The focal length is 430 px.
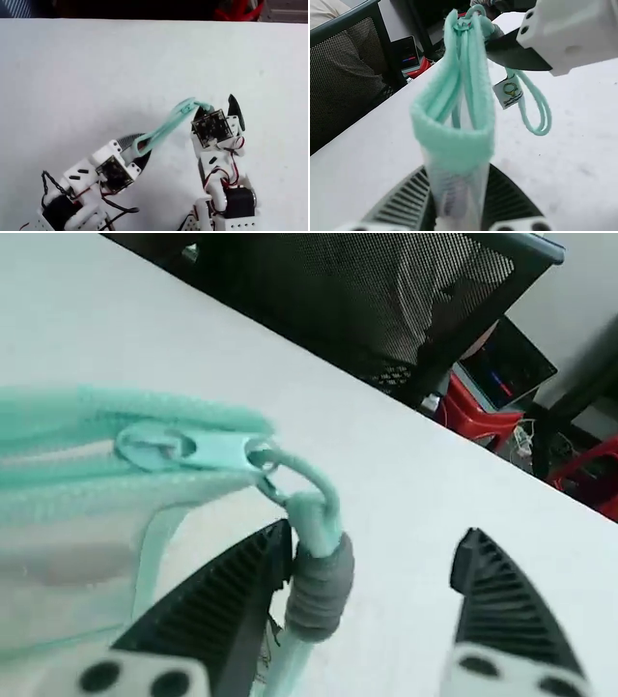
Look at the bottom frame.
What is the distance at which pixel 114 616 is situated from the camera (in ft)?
0.85

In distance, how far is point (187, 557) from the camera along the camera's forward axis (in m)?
0.29

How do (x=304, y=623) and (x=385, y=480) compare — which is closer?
(x=304, y=623)

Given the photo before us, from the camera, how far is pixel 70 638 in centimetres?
24.4

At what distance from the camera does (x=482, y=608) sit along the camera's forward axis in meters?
0.09

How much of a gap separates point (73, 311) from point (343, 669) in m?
0.36

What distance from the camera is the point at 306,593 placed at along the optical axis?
12.8 centimetres

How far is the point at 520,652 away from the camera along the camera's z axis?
8.1 centimetres

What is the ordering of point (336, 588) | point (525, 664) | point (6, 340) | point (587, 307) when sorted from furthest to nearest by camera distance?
point (587, 307) > point (6, 340) > point (336, 588) > point (525, 664)

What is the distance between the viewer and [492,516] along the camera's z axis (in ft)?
1.49

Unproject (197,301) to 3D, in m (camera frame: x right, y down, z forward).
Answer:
(-0.129, -0.171, 0.459)

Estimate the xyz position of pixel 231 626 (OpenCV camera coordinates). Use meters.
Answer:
(-0.019, 0.034, 0.092)

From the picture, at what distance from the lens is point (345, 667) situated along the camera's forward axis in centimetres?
29.2

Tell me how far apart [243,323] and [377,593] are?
0.31 metres

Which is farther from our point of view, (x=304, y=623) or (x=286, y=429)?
(x=286, y=429)

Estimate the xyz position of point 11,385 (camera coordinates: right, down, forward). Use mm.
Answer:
(-218, -56, 309)

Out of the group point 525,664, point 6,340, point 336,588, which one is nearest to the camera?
point 525,664

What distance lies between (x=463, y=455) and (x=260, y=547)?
1.393ft

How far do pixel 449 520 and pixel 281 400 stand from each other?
0.20 meters

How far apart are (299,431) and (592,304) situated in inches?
67.42

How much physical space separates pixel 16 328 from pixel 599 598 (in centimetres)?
58.6

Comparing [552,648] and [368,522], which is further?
[368,522]

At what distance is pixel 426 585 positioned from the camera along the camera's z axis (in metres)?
0.36
